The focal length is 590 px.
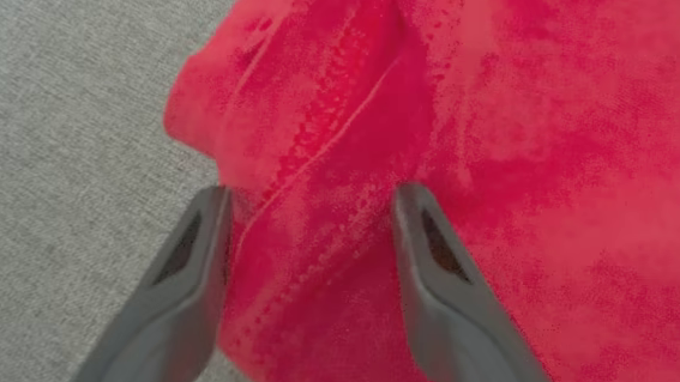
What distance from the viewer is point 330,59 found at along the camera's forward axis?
0.385 feet

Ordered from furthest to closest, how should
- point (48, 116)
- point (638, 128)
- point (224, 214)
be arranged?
point (48, 116)
point (638, 128)
point (224, 214)

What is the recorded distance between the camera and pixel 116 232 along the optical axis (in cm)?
16.7

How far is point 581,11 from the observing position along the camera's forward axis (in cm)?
12.9

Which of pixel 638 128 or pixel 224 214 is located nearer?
pixel 224 214

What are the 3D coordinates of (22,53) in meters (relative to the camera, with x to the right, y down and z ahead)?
(-0.104, -0.045, 0.189)

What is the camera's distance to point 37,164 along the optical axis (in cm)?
17.5

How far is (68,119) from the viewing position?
0.180 metres

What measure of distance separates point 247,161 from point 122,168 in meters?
0.074

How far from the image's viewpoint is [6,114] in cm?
18.2

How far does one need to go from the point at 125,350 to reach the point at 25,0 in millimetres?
169

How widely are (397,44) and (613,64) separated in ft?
0.163

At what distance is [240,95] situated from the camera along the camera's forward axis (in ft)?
0.379

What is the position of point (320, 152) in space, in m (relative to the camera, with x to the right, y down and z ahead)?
(-0.004, -0.008, 0.111)

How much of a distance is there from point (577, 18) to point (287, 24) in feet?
0.211

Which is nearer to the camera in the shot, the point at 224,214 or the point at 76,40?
the point at 224,214

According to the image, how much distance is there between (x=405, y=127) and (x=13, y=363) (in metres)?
0.127

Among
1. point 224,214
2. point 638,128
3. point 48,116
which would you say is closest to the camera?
point 224,214

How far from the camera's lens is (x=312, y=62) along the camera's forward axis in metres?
0.117

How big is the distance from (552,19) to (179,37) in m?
0.116

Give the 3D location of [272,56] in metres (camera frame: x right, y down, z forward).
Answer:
(-0.013, -0.027, 0.115)

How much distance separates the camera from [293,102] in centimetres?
11.6
